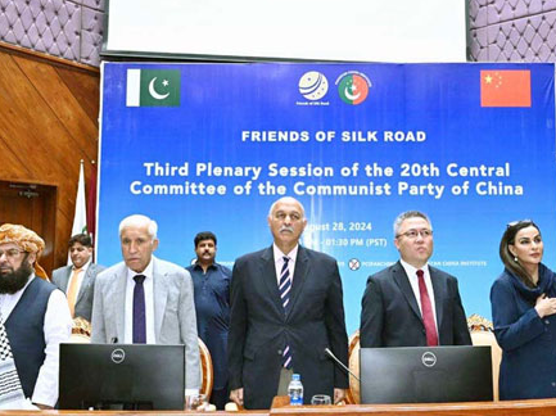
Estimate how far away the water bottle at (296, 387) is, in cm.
178.0
